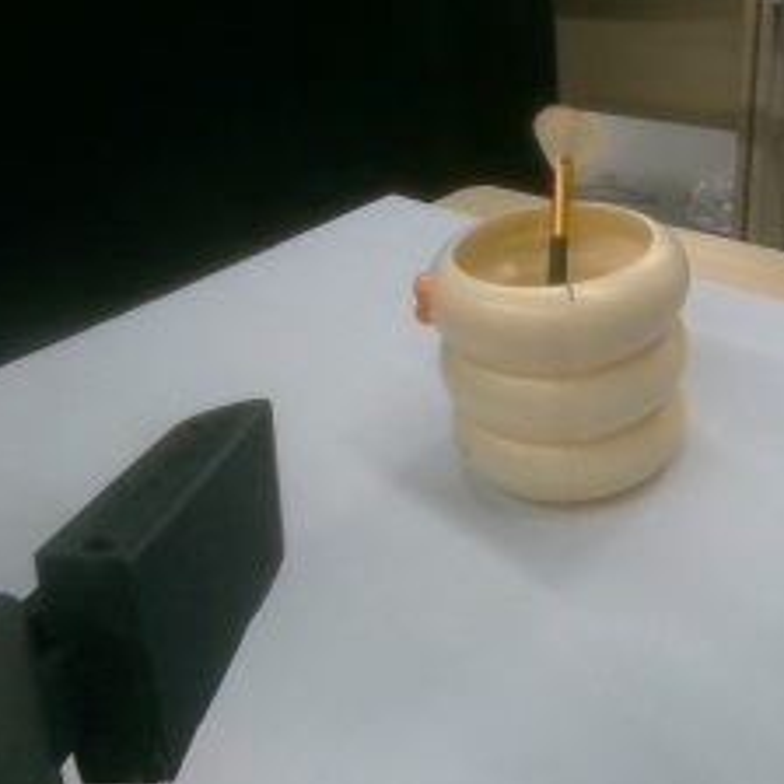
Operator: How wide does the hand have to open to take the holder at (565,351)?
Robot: 3.8 inches
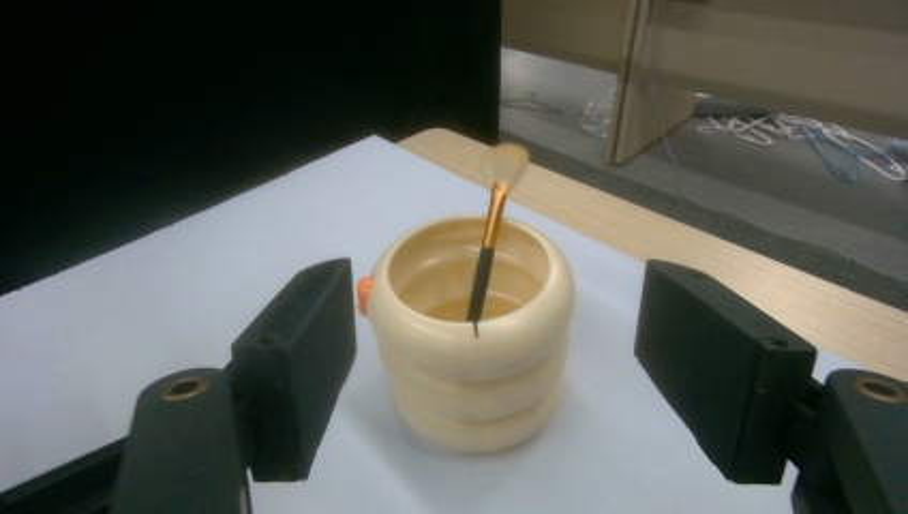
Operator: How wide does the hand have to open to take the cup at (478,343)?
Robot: 3.5 inches
